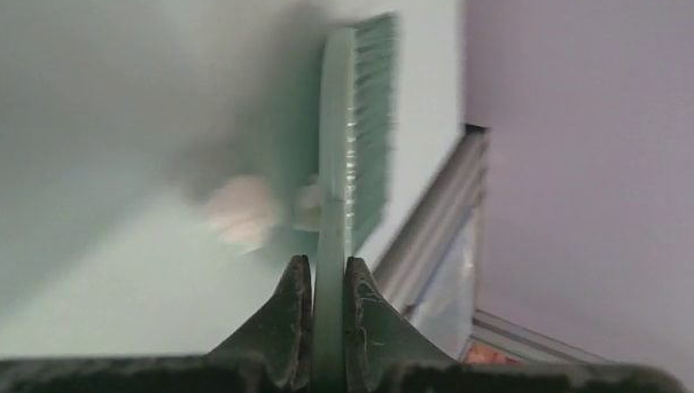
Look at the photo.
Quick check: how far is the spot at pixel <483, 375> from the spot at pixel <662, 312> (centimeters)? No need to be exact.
53

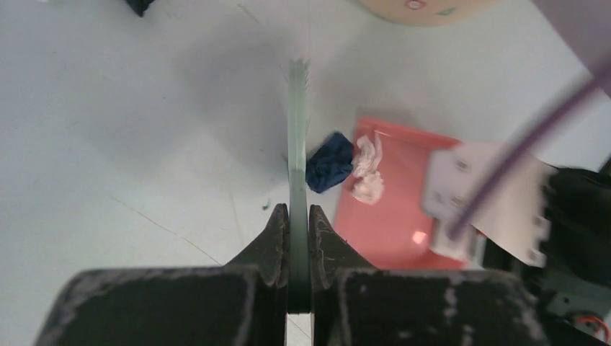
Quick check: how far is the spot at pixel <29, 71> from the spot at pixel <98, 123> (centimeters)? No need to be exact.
7

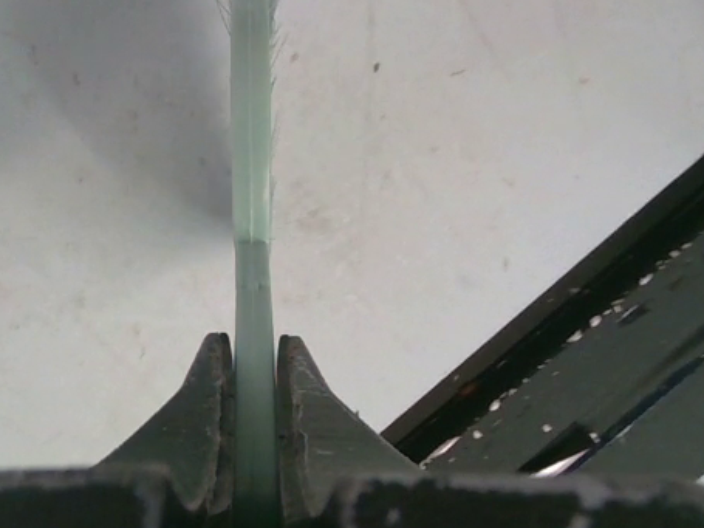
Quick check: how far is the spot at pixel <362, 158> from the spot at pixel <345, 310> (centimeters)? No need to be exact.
7

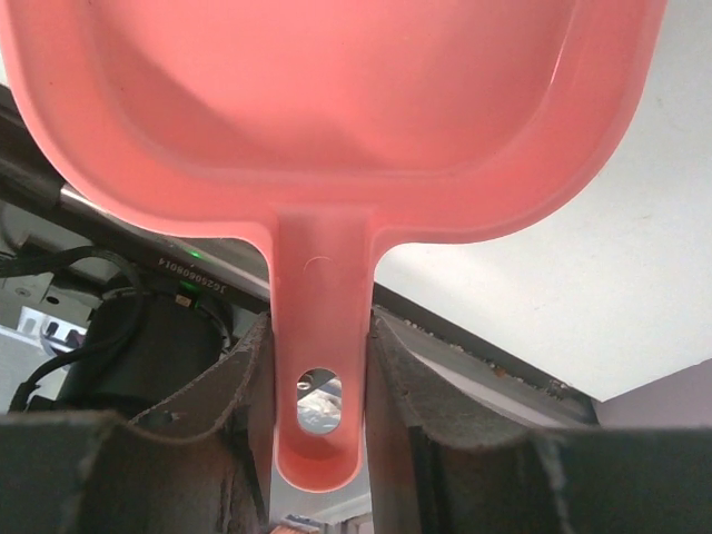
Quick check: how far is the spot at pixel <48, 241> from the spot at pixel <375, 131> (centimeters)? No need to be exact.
16

